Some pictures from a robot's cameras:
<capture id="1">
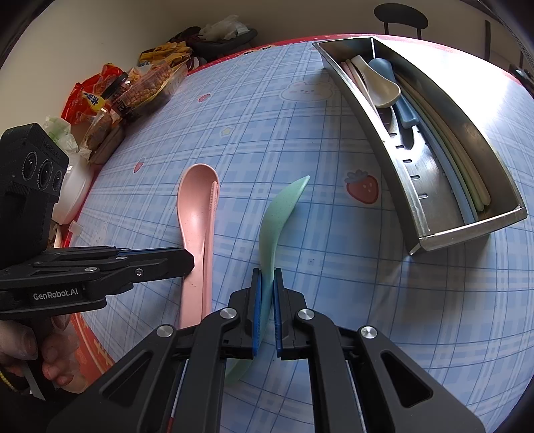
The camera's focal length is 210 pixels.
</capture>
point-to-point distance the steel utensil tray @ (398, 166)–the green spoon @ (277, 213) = 78 mm.
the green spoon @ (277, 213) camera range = 129 mm.
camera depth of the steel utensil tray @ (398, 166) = 90 mm.
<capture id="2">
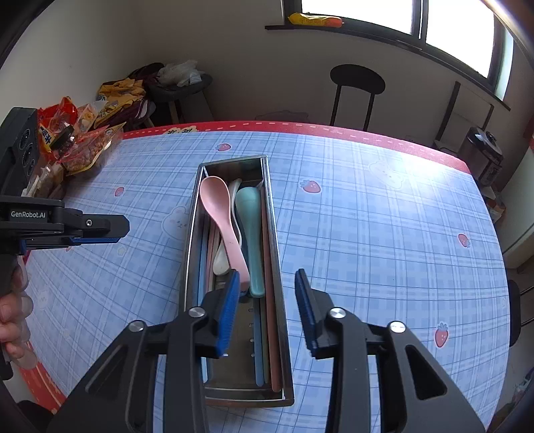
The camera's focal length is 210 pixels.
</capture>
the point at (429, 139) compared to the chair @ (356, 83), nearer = The chair @ (356, 83).
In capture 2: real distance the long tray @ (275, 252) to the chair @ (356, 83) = 882 mm.
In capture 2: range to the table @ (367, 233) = 239 mm.
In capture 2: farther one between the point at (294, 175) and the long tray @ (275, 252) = The point at (294, 175).
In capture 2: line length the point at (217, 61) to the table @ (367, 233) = 1124 mm.
